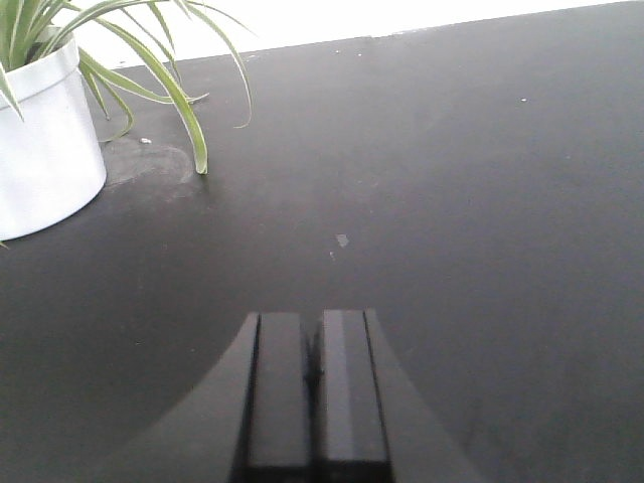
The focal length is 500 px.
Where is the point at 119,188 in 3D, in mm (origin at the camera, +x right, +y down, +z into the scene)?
(-180, -30, 459)

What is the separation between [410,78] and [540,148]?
0.691ft

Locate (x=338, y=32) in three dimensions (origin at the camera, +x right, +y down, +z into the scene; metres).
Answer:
(0.039, -0.286, 0.749)

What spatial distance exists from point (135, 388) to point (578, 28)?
673 millimetres

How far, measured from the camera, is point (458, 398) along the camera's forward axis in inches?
9.64

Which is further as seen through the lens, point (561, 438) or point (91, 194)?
point (91, 194)

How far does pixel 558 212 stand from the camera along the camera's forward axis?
34.8 cm

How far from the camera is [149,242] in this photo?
38.6cm

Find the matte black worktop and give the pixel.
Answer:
(453, 201)

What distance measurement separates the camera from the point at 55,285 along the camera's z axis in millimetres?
358

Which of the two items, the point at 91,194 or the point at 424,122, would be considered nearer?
the point at 91,194

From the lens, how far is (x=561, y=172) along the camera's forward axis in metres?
0.386

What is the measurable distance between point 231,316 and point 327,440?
240 millimetres

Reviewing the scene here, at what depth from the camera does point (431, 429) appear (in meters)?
0.078

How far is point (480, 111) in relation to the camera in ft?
1.605

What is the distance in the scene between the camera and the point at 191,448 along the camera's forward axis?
0.070m

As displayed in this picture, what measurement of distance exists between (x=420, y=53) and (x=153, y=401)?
1.784ft

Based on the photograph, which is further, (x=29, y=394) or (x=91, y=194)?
(x=91, y=194)
